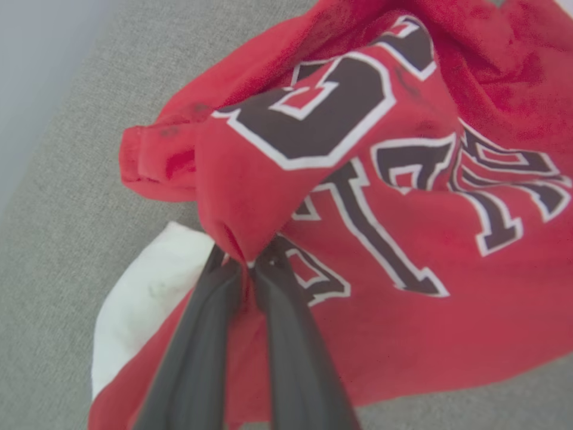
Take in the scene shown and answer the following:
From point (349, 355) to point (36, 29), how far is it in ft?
1.316

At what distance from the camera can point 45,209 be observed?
0.590 feet

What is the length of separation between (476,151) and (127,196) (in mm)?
187

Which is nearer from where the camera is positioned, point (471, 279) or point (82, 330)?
point (471, 279)

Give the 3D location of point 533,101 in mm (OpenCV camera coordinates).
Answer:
(118, -54, 142)

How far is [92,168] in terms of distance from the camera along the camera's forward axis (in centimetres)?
17.7

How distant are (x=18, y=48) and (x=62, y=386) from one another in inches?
12.59

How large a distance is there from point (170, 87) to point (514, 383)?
23.8cm

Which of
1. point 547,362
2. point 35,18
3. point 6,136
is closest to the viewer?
point 547,362

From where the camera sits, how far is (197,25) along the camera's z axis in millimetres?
180

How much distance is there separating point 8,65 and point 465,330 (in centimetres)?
43.3

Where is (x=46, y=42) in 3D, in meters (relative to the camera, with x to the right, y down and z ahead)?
(-0.257, -0.186, 0.275)

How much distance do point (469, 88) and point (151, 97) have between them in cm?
17.9

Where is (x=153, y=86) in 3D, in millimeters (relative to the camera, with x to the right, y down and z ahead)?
(-86, -83, 178)

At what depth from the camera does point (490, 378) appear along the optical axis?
13.6 centimetres

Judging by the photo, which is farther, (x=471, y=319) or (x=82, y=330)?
(x=82, y=330)

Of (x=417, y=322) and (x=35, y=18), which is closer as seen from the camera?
(x=417, y=322)

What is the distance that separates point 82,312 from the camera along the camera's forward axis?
0.162 metres

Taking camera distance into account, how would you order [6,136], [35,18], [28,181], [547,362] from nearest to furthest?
[547,362] → [28,181] → [35,18] → [6,136]

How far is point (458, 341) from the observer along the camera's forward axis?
0.452 feet

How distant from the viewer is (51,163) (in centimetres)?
18.6

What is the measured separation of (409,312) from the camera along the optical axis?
140 mm

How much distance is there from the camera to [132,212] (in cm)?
16.5
